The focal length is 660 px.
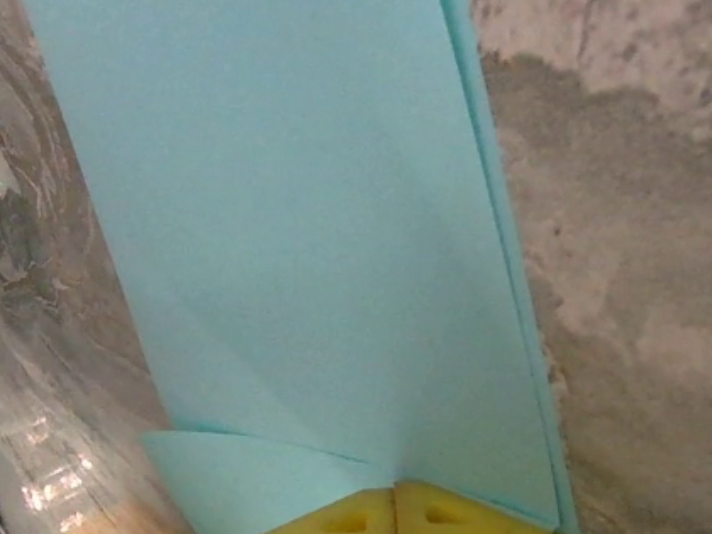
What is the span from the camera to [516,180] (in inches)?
2.51

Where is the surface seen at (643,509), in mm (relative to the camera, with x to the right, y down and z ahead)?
(29, 24, 64)

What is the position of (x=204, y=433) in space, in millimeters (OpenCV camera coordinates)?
(-31, 34, 138)

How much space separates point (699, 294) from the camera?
5.4cm

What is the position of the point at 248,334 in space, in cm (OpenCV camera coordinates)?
(-1.8, 1.1, 11.1)

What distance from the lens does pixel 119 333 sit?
15.7cm

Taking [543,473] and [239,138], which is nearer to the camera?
[543,473]

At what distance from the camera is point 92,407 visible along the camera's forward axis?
0.193 m

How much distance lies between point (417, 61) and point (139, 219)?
7.8 centimetres

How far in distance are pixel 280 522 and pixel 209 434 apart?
2.3 cm

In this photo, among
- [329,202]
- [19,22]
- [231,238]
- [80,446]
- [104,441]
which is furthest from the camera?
[80,446]

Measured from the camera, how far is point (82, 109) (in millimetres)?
132

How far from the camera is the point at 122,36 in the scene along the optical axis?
0.111 meters

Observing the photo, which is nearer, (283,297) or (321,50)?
(321,50)

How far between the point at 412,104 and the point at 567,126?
0.058 feet

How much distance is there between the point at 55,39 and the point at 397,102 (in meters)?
0.092

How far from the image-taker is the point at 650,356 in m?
0.059

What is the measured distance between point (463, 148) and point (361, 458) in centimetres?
5.2

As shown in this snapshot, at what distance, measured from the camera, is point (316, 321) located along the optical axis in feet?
0.312

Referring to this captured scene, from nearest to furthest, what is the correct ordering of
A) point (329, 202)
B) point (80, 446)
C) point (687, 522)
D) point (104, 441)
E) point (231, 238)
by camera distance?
point (687, 522), point (329, 202), point (231, 238), point (104, 441), point (80, 446)

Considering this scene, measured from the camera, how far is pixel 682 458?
0.195ft

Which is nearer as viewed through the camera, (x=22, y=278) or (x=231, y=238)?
(x=231, y=238)

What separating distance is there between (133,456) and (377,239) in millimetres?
129
